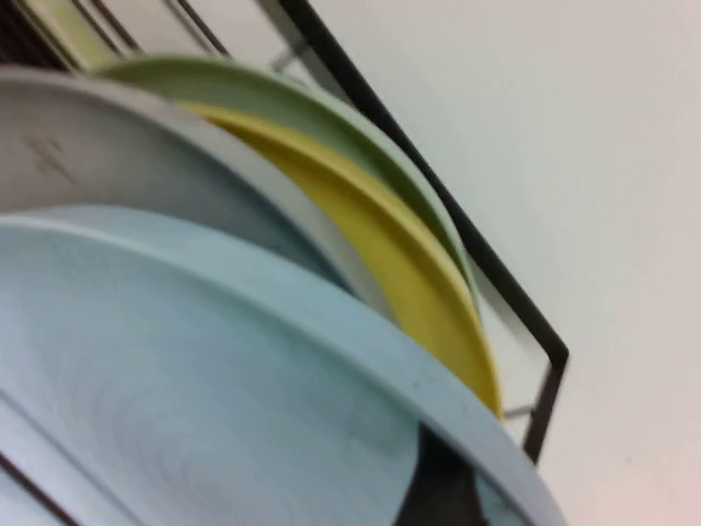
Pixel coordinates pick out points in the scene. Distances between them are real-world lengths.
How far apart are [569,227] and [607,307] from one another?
0.043m

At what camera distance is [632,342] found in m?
0.298

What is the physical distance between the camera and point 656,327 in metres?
0.288

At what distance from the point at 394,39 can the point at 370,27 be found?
0.011m

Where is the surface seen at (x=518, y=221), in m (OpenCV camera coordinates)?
(0.073, -0.024, 0.286)

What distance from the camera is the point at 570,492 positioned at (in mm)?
373

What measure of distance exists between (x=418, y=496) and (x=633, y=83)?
0.192 m

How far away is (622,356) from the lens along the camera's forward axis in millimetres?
306

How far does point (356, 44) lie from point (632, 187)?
4.78 inches

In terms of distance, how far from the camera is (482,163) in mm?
276

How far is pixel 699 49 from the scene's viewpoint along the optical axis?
21.5cm

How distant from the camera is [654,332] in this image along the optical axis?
0.290 metres

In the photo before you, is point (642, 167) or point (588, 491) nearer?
point (642, 167)

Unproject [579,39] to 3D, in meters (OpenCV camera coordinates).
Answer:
(0.079, -0.081, 0.228)

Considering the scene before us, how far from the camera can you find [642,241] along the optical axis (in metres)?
0.265

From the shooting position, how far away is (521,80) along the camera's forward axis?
246 millimetres

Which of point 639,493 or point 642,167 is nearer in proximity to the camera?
point 642,167

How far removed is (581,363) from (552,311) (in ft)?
0.111

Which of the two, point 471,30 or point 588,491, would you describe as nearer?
point 471,30

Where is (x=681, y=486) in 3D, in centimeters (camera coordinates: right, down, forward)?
(16.9, 10.6, 34.0)

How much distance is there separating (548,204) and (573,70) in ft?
0.190
